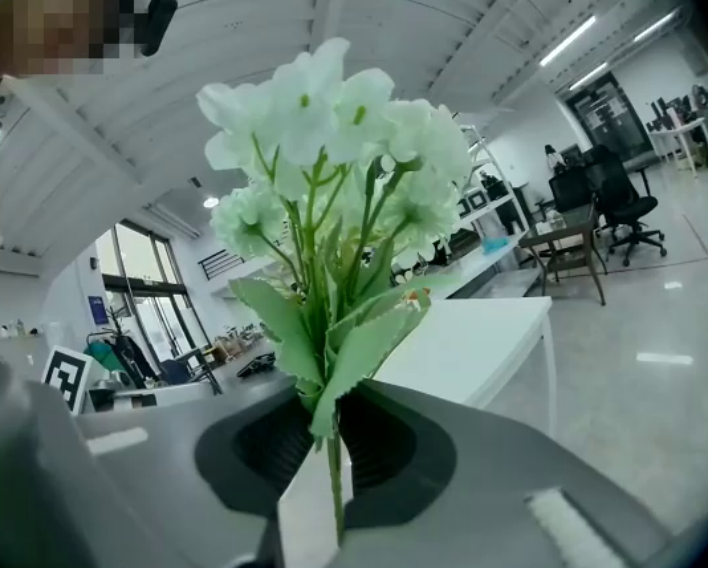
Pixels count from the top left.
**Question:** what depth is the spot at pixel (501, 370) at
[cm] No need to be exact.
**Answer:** 37

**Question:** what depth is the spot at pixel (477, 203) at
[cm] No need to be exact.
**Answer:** 173

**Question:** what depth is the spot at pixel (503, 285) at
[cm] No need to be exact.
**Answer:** 197

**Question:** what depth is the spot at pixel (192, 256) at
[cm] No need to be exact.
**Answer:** 607

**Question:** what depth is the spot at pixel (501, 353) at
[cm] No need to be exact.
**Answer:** 40

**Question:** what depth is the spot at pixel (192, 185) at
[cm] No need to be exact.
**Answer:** 413

